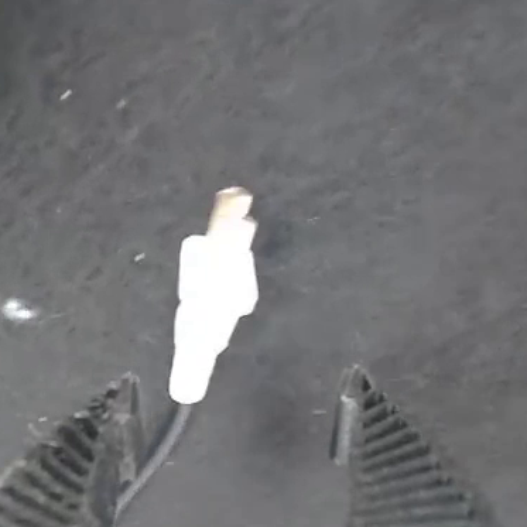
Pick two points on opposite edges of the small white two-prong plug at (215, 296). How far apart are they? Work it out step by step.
True size ≈ 1.9 cm
Edge pixels: (179, 293), (258, 300)
Size in pixels = √((258 − 179)² + (300 − 293)²) = 79 px
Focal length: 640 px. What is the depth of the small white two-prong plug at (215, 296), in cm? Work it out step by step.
Distance = focal length × true size / size in pixels = 640 × 1.9 / 79 = 15.4 cm
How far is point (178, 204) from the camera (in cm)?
14.1
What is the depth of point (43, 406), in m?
0.16
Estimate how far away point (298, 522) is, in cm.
18.2
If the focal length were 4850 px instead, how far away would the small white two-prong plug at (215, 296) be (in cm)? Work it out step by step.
Distance = focal length × true size / size in pixels = 4850 × 1.9 / 79 = 116.6 cm
